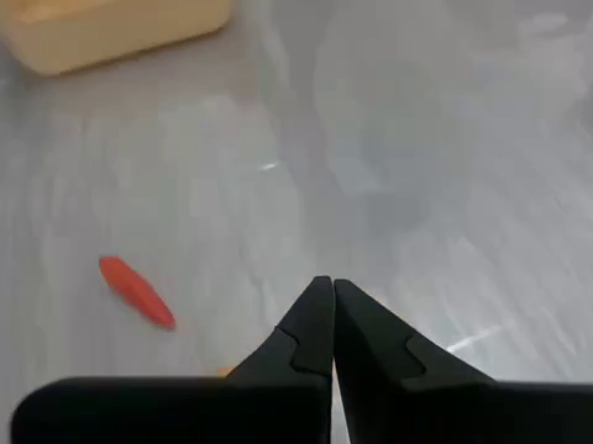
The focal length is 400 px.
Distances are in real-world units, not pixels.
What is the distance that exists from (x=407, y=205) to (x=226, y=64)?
19.0 centimetres

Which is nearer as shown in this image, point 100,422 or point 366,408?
point 100,422

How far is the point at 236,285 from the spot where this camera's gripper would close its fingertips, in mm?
121

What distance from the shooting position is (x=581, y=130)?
26.6 cm

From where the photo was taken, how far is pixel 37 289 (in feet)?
0.74

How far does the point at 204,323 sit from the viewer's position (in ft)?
0.69

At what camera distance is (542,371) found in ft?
0.61

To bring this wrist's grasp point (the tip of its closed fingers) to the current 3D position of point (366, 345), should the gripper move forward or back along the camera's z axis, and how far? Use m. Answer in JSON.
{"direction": "back", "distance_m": 0.037}

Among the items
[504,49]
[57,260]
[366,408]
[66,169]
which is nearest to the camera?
[366,408]

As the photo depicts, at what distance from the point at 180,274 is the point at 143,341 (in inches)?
1.58

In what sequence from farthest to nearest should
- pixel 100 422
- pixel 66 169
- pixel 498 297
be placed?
pixel 66 169
pixel 498 297
pixel 100 422

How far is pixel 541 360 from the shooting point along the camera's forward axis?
190mm

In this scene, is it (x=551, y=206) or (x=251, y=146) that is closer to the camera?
(x=551, y=206)

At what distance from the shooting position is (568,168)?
25.0 centimetres

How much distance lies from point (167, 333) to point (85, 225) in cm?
9.4

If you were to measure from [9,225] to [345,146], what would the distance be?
22.1 centimetres

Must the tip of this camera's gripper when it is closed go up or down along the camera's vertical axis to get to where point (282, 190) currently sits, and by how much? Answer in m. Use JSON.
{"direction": "up", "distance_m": 0.039}

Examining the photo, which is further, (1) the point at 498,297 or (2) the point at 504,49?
(2) the point at 504,49

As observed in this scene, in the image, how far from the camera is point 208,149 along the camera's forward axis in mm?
277

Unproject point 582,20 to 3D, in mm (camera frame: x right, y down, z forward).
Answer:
(238, -168, 329)

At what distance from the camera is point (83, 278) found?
228 mm

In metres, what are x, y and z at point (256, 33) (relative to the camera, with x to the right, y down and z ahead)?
(-0.035, -0.163, 0.347)

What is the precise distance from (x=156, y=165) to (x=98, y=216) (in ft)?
0.16

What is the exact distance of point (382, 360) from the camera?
0.06 m

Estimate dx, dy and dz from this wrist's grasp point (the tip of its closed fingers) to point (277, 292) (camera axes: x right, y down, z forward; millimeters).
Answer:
(-22, 19, 108)

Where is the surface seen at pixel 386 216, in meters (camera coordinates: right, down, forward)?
(0.053, -0.003, 0.239)
